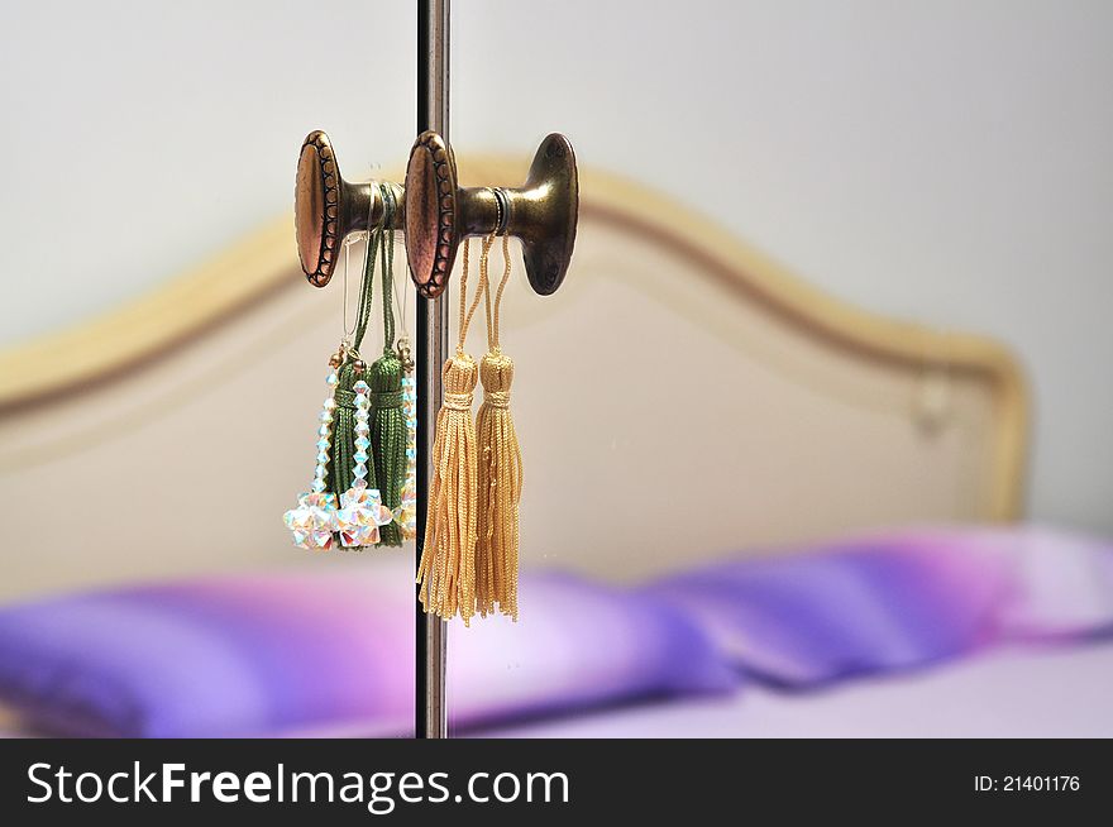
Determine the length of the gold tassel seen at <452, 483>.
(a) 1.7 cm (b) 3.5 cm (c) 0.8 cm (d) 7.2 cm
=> d
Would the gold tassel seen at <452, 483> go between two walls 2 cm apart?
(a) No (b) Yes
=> b
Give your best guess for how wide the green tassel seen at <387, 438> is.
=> 0.7 cm
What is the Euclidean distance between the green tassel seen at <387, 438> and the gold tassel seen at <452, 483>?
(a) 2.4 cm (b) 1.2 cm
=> a
